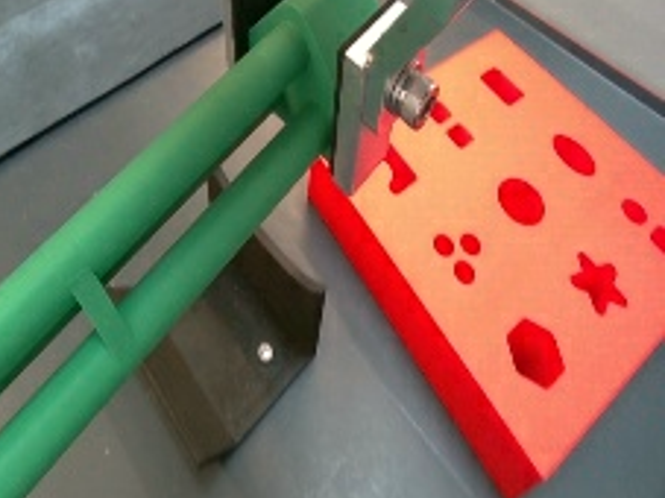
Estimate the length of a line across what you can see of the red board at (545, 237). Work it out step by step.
Physical size: about 23.4 cm
Edges: (400, 332), (651, 169)
Size in pixels = sqrt((651 - 400)^2 + (332 - 169)^2) = 299 px
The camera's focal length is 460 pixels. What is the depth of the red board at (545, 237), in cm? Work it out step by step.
Distance from the camera = focal length * physical size / size in pixels = 460 * 23.4 / 299 = 36.0 cm
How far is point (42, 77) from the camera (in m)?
0.429
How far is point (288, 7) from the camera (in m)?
0.129
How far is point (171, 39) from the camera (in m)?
0.487
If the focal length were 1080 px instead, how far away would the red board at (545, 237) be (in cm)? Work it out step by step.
Distance from the camera = focal length * physical size / size in pixels = 1080 * 23.4 / 299 = 84.5 cm
